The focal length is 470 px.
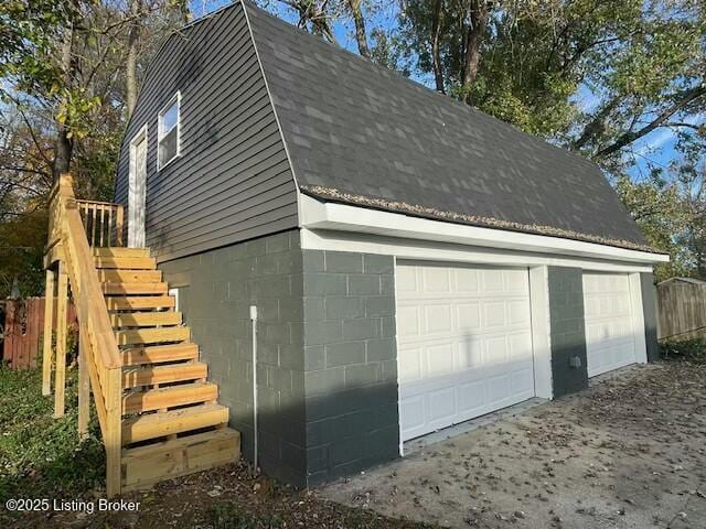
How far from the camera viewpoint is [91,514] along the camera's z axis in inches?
143

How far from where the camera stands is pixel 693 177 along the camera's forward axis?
17.6m

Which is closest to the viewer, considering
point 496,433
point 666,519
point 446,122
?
point 666,519

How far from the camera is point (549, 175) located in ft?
29.1

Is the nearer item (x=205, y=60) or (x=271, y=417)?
(x=271, y=417)

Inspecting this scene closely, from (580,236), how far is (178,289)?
6.15m

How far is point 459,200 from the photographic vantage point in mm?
5707

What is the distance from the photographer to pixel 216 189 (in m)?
5.46

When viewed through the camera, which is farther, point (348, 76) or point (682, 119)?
point (682, 119)

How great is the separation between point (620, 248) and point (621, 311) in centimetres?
193

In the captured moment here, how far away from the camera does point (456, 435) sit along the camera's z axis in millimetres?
5320

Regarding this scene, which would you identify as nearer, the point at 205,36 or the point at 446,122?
the point at 205,36

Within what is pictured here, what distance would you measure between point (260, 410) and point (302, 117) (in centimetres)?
288

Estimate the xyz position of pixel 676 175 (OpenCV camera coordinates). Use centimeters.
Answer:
(1215, -333, 1747)

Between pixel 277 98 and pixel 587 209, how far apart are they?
6.90 m

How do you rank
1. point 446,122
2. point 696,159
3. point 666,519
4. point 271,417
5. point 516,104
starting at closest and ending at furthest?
point 666,519 < point 271,417 < point 446,122 < point 516,104 < point 696,159

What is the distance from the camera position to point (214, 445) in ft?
14.9

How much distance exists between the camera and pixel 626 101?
1541 cm

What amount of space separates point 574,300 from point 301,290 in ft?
17.6

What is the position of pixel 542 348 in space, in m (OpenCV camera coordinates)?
(2.82, 1.26, 6.95)

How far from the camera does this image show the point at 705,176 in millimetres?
22391

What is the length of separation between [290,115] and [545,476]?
407 centimetres

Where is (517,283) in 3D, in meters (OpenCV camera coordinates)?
(2.49, 0.29, 7.03)
